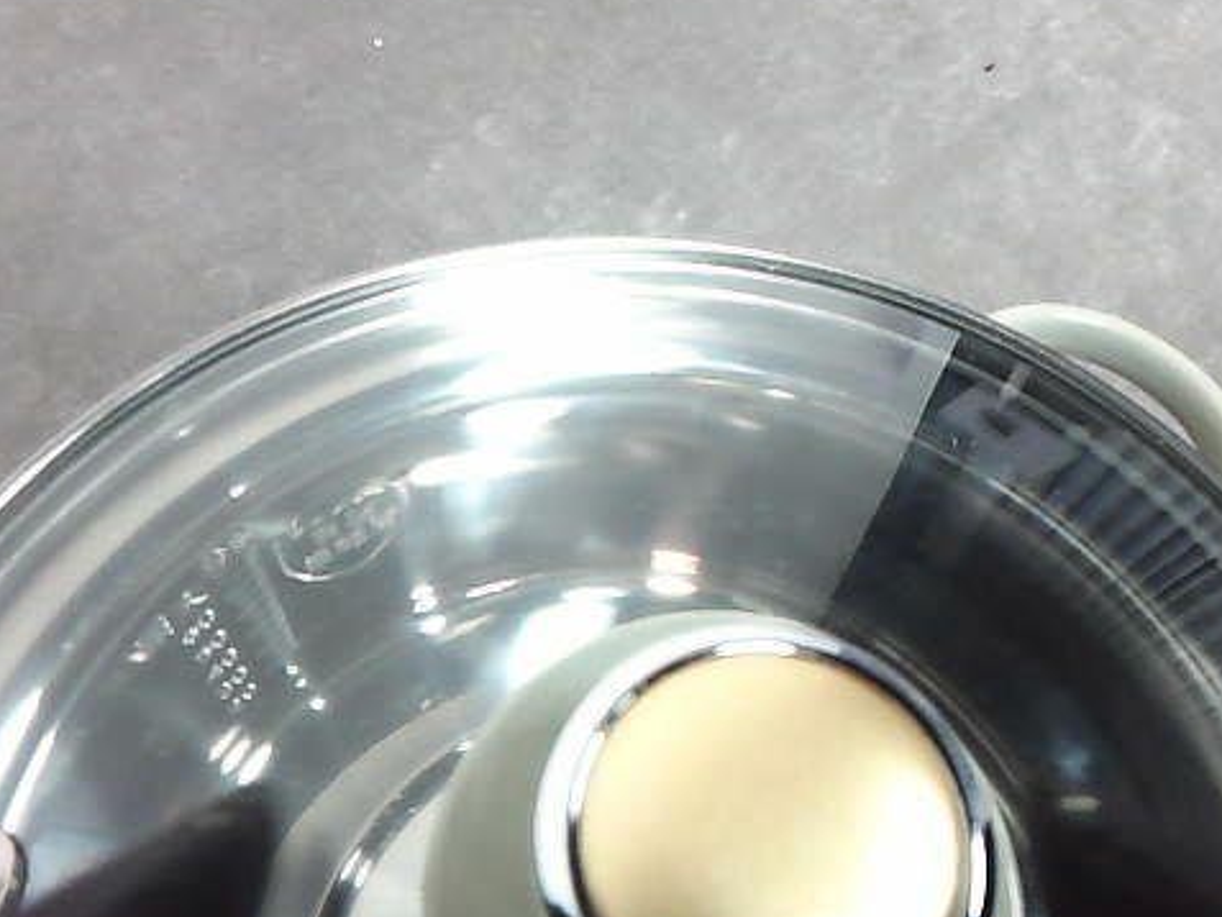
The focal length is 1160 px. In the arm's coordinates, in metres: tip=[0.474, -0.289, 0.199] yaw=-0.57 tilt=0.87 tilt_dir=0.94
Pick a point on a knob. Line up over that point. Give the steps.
Knob: pixel (746, 897)
Going straight down, the gripper lands at: (648, 812)
Offset right in the picture ~ 0.008 m
Offset up in the picture ~ -0.013 m
Picture right, in the arm's axes = (cos(yaw), sin(yaw)) = (cos(-0.57), sin(-0.57)) = (0.842, -0.540)
Picture up, in the arm's axes = (-sin(yaw), cos(yaw)) = (0.540, 0.842)
Move = offset right * picture right + offset up * picture up = 0.008 * (0.842, -0.540) + (-0.013) * (0.540, 0.842) = (0.000, -0.015) m
New position = tip + move = (0.474, -0.289) + (0.000, -0.015) = (0.474, -0.304) m
Distance to move = sqrt(0.000**2 + (-0.015)**2) = 0.015 m
Lined up to begin with (within 0.02 m)? 0.015 < 0.02, so yes
